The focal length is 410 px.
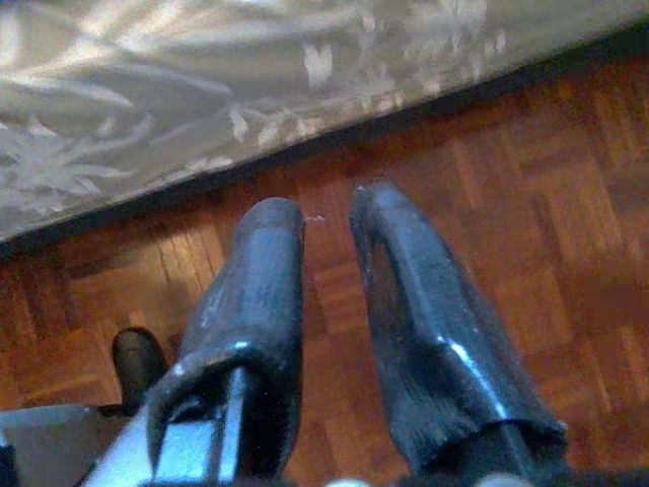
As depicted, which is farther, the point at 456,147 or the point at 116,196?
the point at 456,147

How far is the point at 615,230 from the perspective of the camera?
28.40 inches

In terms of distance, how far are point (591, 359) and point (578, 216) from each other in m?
0.261

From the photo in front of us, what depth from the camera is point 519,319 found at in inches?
28.30

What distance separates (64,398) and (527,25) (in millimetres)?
863

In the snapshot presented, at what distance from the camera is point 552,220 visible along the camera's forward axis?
28.11 inches

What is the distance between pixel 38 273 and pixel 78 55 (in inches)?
20.16

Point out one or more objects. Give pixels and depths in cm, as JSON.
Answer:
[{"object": "wooden parquet floor", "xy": [568, 203], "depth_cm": 71.4}]

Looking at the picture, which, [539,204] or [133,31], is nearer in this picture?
[133,31]

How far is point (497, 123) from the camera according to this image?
2.290ft

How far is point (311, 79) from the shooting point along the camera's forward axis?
0.408 meters

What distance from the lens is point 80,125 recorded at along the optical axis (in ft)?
1.158

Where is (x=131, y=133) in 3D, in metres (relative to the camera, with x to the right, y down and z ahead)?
(-0.186, -0.100, 0.389)

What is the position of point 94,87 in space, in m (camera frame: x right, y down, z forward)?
(-0.180, -0.118, 0.317)

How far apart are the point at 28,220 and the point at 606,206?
3.056 ft

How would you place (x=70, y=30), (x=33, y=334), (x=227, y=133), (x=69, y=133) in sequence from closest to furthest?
1. (x=70, y=30)
2. (x=69, y=133)
3. (x=227, y=133)
4. (x=33, y=334)

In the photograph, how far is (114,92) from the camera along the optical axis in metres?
0.329

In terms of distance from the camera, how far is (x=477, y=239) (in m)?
0.707
